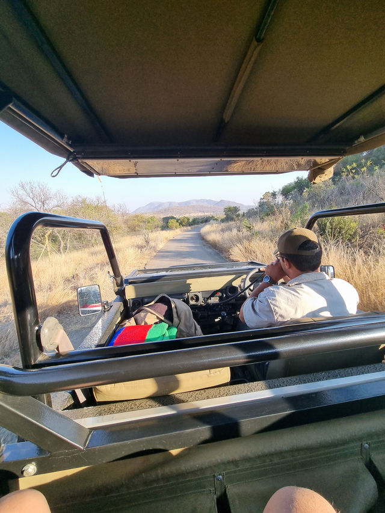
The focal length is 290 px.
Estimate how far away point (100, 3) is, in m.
0.814
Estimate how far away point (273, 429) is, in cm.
94.1
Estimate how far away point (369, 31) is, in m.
0.929
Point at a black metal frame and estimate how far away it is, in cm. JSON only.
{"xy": [26, 276], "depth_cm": 88.7}
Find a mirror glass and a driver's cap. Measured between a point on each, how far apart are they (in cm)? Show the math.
Mirror glass: at (89, 300), depth ≈ 151.6 cm
Driver's cap: at (296, 242), depth ≈ 145.1 cm
Difference in the image plane ≈ 112.0 cm
Depth difference = 151.6 − 145.1 = 6.5 cm
Distance = √(difference in the image plane² + depth difference²) = √(112.0² + 6.5²) = 112.2 cm
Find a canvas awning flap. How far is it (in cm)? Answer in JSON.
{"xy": [208, 166], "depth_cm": 161.0}
